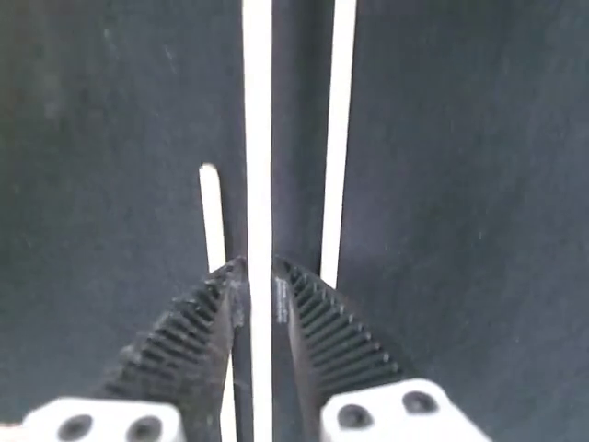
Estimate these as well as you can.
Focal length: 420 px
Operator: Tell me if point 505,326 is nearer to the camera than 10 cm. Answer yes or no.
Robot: no
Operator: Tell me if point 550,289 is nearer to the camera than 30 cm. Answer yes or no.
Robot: yes
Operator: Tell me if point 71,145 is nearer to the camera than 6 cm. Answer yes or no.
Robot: no
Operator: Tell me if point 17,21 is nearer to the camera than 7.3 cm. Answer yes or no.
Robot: no
